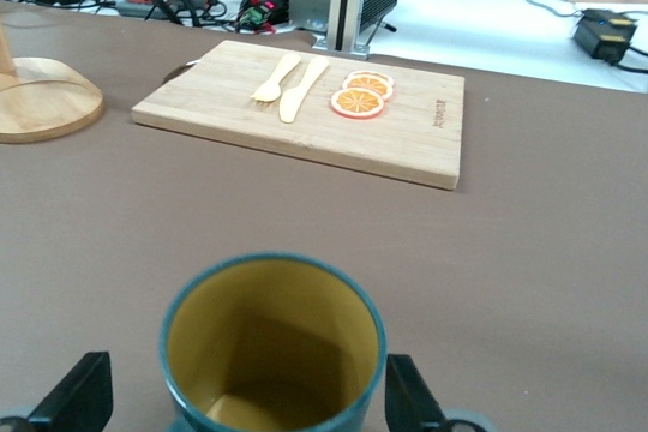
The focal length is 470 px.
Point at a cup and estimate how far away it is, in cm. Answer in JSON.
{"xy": [271, 342], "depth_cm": 23.2}
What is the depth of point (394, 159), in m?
0.419
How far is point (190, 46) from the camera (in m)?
0.683
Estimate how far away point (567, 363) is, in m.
0.272
